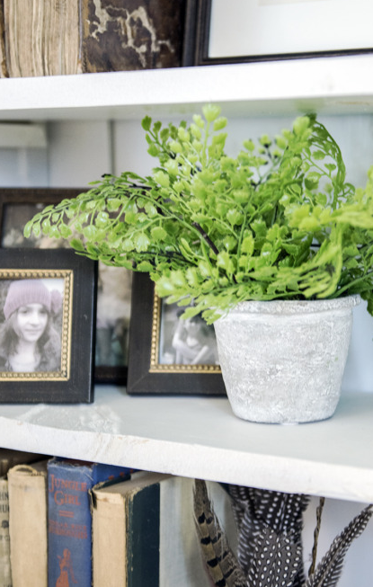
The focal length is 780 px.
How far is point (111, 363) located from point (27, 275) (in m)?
0.15

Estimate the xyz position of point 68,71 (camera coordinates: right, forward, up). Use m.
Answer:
(-0.12, 0.82, 0.23)

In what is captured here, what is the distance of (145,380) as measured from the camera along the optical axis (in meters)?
0.88

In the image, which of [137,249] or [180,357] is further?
[180,357]

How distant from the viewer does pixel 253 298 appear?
0.69m

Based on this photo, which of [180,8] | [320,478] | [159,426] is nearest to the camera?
[320,478]

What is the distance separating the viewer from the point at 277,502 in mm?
741

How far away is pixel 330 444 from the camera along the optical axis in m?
0.69

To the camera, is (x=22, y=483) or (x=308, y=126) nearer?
(x=308, y=126)

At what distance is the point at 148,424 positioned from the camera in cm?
78

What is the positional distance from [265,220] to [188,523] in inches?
13.2

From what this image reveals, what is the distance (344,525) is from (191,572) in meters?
0.21

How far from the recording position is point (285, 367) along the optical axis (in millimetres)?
713

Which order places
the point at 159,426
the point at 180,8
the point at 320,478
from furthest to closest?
the point at 180,8, the point at 159,426, the point at 320,478

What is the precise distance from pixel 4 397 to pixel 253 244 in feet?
1.21

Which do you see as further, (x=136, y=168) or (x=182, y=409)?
(x=136, y=168)

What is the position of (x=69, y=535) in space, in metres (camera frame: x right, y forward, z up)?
(-0.12, 0.81, -0.24)

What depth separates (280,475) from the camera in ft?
2.16

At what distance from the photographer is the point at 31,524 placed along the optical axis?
83 centimetres

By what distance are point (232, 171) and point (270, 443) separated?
0.24 metres

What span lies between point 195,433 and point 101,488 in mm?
123

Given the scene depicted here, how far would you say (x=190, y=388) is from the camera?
0.88 m

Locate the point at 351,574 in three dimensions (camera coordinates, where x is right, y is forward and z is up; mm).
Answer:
(197, 942, -335)
